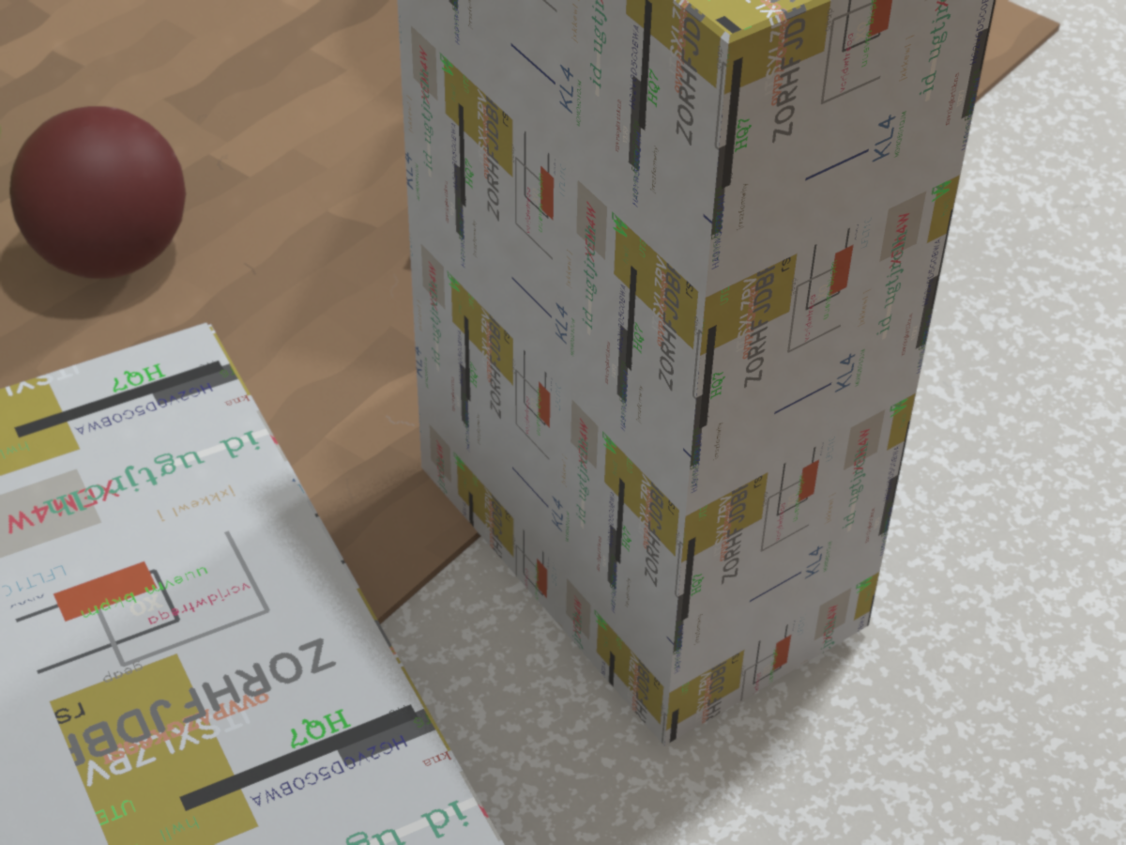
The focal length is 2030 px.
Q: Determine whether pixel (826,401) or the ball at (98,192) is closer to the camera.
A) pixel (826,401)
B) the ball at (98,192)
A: A)
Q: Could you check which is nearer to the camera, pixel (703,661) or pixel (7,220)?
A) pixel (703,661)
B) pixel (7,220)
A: A)
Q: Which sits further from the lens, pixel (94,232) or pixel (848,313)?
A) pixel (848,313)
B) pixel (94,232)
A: B)
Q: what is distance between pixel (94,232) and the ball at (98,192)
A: 1.0 cm
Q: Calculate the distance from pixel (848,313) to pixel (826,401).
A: 2.2 cm
